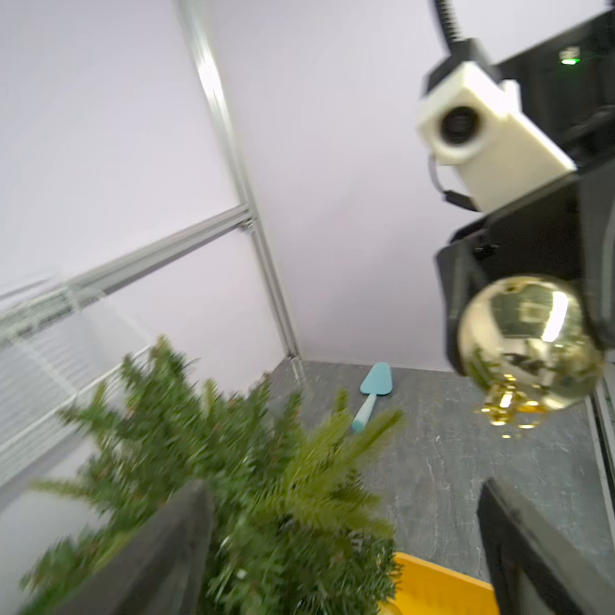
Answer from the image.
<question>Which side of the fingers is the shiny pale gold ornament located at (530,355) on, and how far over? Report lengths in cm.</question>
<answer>7.2 to the right</answer>
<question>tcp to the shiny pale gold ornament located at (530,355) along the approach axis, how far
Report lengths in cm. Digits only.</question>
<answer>4.5</answer>
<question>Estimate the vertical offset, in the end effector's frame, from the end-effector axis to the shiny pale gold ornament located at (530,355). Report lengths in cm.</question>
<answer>1.4 up</answer>
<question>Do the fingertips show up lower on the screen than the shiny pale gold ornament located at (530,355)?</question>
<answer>yes</answer>
